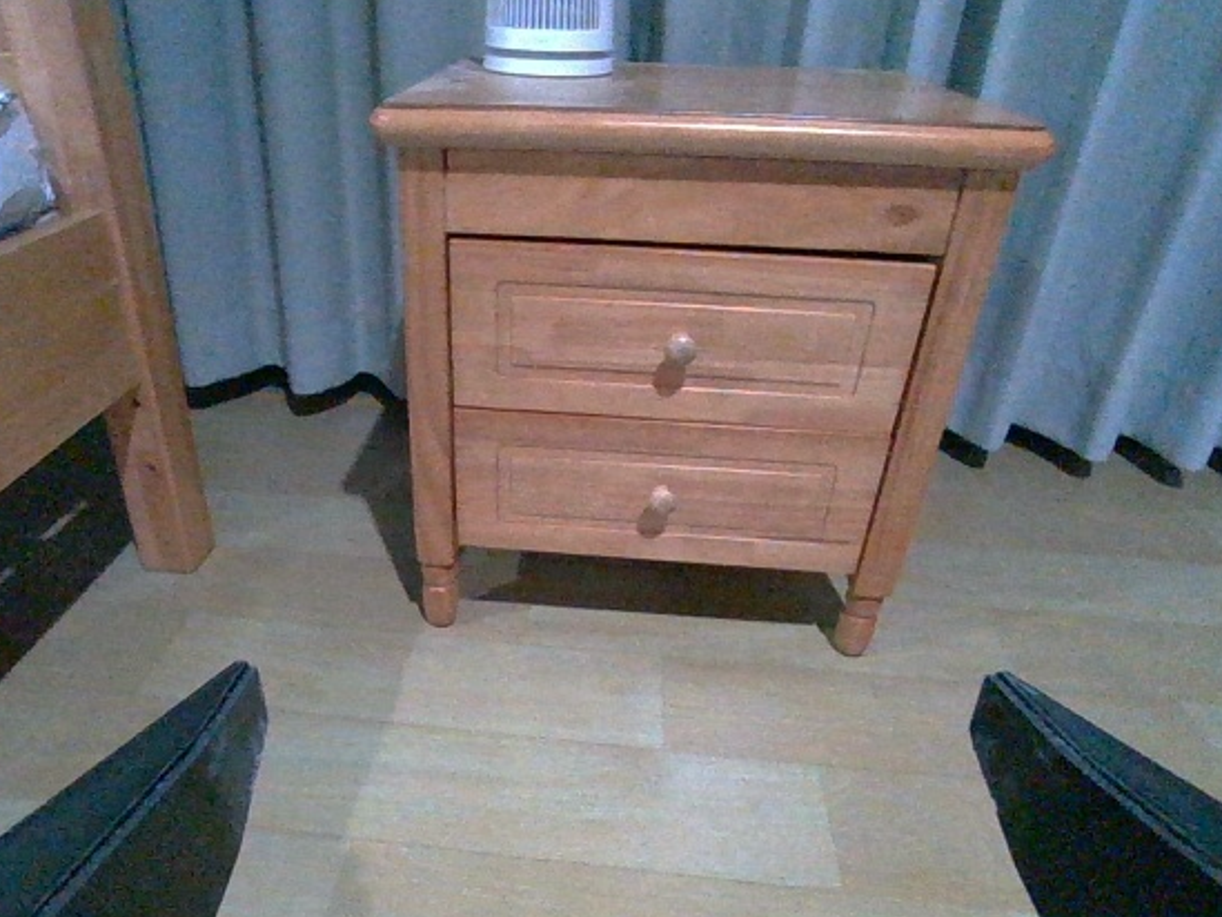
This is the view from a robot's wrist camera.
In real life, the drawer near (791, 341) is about 363mm long.
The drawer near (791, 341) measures 134mm across.
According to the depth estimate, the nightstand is 680mm from the camera.
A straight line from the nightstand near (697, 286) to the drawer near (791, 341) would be 87mm long.
